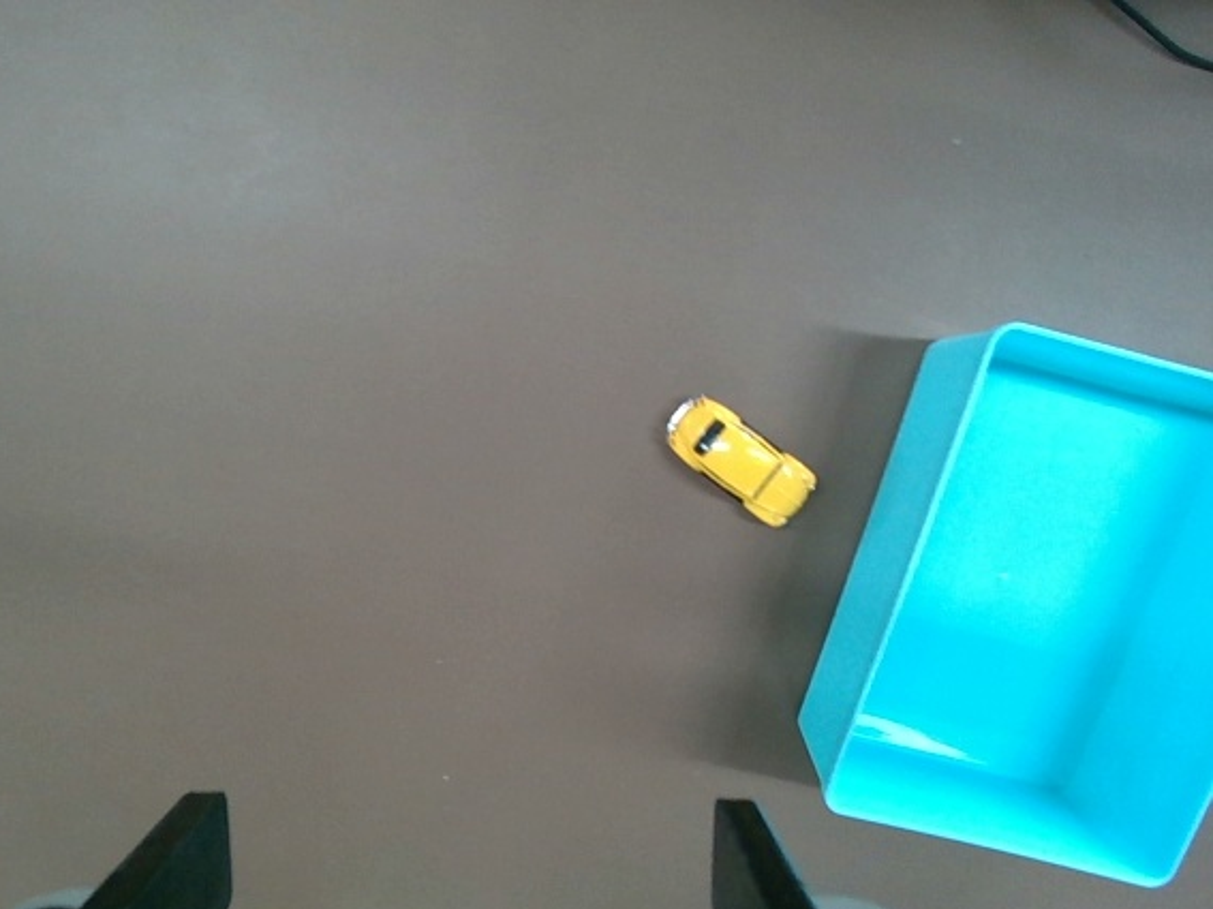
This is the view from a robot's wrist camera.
how long the yellow beetle car in real life
A rough figure will do. 109 mm
The yellow beetle car — depth? A rough figure will do. 556 mm
Width of the yellow beetle car please. A rough figure will do. 41 mm
How far into the scene is the turquoise bin, counting from the camera? A rough figure will do. 616 mm
